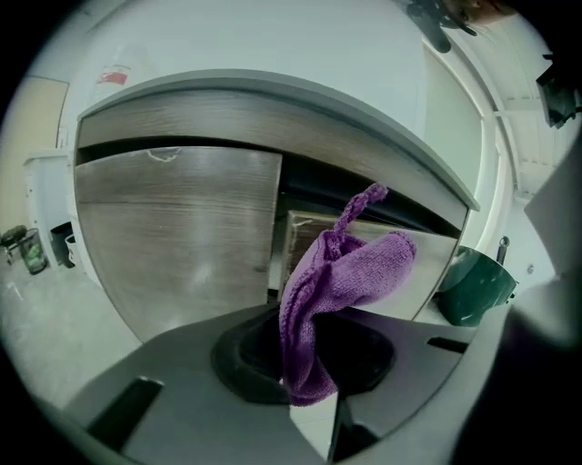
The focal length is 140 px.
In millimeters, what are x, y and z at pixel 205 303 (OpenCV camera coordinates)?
(-130, 103, 168)

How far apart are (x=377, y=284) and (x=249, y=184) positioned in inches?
5.32

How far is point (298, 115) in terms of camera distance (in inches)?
4.13

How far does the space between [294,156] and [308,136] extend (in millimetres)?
24

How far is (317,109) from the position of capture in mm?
103

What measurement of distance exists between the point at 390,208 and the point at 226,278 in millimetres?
239

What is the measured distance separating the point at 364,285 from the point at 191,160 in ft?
0.597

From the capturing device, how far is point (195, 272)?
150 millimetres

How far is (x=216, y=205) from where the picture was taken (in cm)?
13.0

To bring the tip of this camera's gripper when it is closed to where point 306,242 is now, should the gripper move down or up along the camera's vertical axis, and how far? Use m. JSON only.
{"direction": "up", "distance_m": 0.046}

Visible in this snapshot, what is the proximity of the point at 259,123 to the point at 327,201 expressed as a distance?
0.112 metres

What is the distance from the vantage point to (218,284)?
161mm

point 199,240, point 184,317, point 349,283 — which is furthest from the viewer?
point 184,317

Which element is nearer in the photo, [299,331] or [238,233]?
[299,331]

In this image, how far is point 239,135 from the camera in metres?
0.107

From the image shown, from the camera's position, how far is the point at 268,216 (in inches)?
5.63

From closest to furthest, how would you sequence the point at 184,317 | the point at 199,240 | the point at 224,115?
the point at 224,115 < the point at 199,240 < the point at 184,317

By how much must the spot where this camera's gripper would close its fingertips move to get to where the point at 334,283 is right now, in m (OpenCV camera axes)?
(0.015, -0.024, -0.035)

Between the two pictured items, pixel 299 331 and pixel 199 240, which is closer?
pixel 299 331

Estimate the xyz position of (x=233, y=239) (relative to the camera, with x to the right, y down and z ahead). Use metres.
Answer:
(-0.068, 0.006, 0.145)

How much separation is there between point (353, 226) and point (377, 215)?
0.088 metres

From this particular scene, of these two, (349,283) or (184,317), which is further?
(184,317)

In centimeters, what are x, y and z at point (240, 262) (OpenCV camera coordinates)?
(-6.4, 3.5, 15.6)

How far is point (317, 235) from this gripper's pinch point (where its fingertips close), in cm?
5.3

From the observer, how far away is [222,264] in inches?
6.00

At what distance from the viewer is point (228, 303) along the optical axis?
0.174 metres

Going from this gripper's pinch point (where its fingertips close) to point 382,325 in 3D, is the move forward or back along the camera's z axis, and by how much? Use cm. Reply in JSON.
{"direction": "back", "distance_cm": 5.2}
